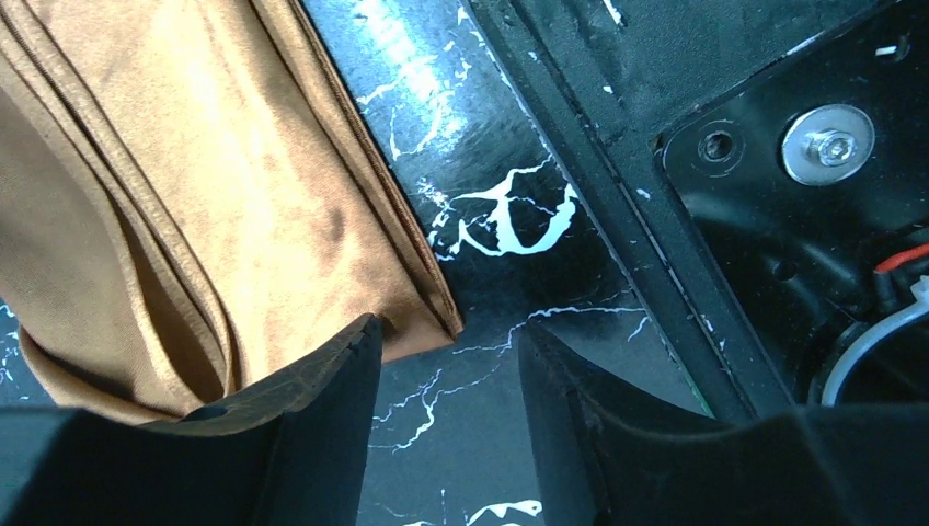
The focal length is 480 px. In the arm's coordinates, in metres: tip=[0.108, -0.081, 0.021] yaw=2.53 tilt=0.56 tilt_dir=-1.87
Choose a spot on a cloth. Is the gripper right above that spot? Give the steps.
Cloth: pixel (210, 232)
Spot straight below the gripper: (453, 311)
Gap right in the image ≈ -0.087 m
Gap up in the image ≈ 0.022 m
Image right, in the arm's axes = (cos(yaw), sin(yaw)) = (cos(2.53), sin(2.53)) = (-0.819, 0.574)
Image up, in the arm's axes = (-sin(yaw), cos(yaw)) = (-0.574, -0.819)
Move = gap right × image right + gap up × image up = -0.087 × (-0.819, 0.574) + 0.022 × (-0.574, -0.819) = (0.059, -0.068) m
Target = tip + move = (0.108, -0.081) + (0.059, -0.068) = (0.167, -0.149) m
Distance to move = √(0.059² + (-0.068)²) = 0.090 m
Lined up (within 0.02 m)? 0.090 ≥ 0.02, so no
